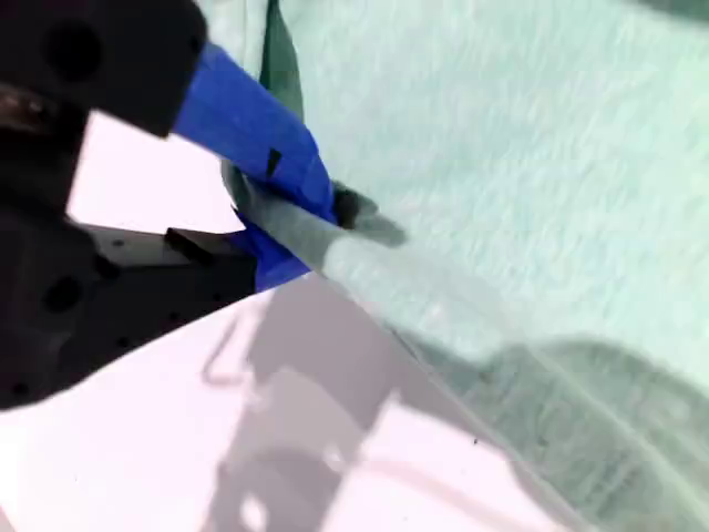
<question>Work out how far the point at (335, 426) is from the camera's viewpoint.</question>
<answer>The depth is 126 millimetres.</answer>
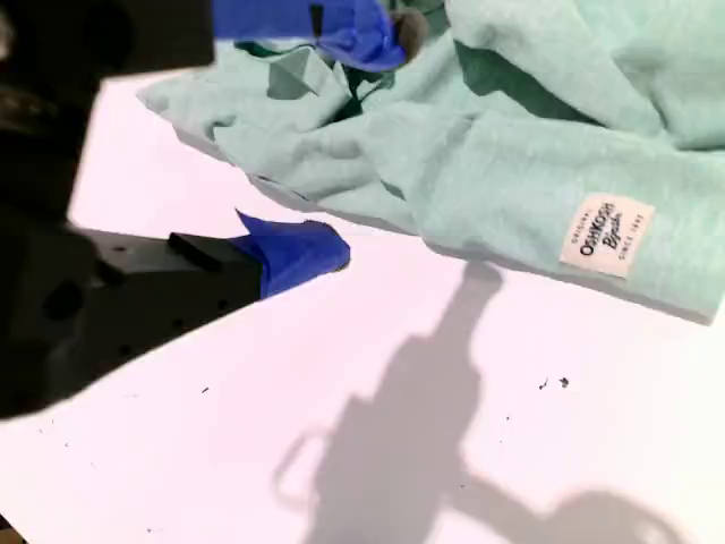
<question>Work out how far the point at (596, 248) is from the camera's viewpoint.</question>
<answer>The depth is 128 millimetres.</answer>
